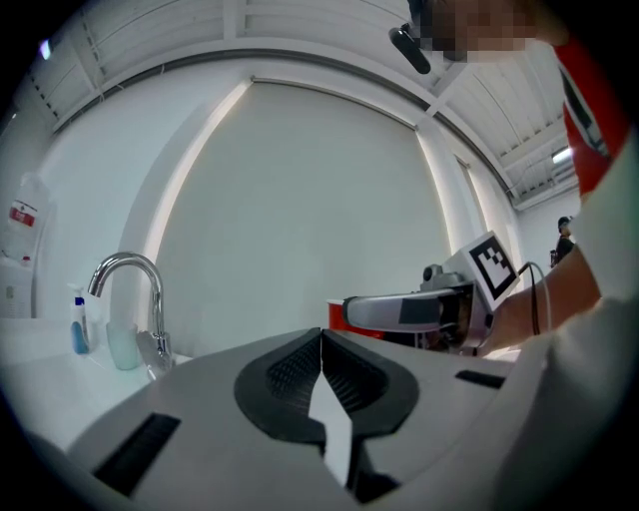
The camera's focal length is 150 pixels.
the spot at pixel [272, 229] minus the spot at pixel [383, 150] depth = -287 mm
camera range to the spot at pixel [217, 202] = 490 mm
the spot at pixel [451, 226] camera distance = 815 mm
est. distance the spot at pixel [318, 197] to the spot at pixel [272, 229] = 233 mm
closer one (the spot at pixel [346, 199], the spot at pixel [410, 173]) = the spot at pixel [346, 199]
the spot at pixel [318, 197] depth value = 598 mm
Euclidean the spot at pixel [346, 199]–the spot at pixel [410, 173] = 597 mm
